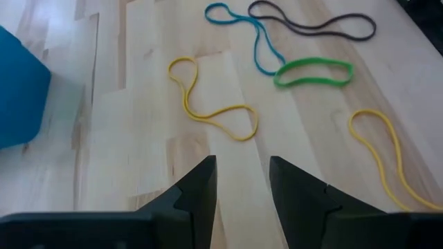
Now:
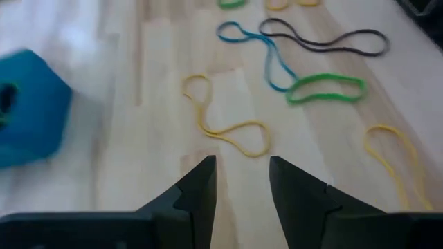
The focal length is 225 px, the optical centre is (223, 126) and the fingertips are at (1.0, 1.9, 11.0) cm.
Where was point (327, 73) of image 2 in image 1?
[316, 57]
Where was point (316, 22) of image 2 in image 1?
[306, 5]
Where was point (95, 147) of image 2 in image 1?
[77, 133]
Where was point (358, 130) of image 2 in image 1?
[345, 114]
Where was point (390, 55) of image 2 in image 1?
[377, 40]
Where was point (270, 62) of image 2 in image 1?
[258, 45]
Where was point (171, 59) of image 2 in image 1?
[156, 41]
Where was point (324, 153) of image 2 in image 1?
[311, 138]
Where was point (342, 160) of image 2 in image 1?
[328, 145]
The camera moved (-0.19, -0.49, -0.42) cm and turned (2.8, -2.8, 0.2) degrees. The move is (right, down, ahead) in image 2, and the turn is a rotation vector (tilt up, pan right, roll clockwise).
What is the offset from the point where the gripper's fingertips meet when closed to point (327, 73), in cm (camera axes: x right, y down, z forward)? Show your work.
Same point in image 1: (316, 57)
Lens distortion: small
With the camera's turn undone = (316, 57) rotated by (-2.8, 2.8, -0.2) degrees = (328, 67)
Shift in y = 67 − 73 = -6 px, too small to triangulate
Depth by eye ≈ 23.0 cm
Right of the camera = (x − centre x) × depth / focal length = (327 − 223) × 23.0 / 225 = 10.6 cm
Down from the camera = (y − centre y) × depth / focal length = (73 − 126) × 23.0 / 225 = -5.4 cm
Offset = (right, down, depth) − fingertips = (10.6, -5.4, 23.0) − (1.0, 1.9, 11.0) = (9.6, -7.3, 12.0) cm
Would closing now pinch that exact spot? no
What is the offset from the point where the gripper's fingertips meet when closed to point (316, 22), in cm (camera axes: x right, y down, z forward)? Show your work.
Same point in image 1: (306, 5)
Lens distortion: small
With the camera's turn undone = (306, 5) rotated by (-2.8, 2.8, -0.2) degrees = (316, 16)
Shift in y = 16 − 22 = -6 px, too small to triangulate
Depth by eye ≈ 26.6 cm
Right of the camera ≈ 11.1 cm
Down from the camera ≈ -12.5 cm
Offset = (right, down, depth) − fingertips = (11.1, -12.5, 26.6) − (1.0, 1.9, 11.0) = (10.1, -14.4, 15.6) cm
Would closing now pinch that exact spot? no
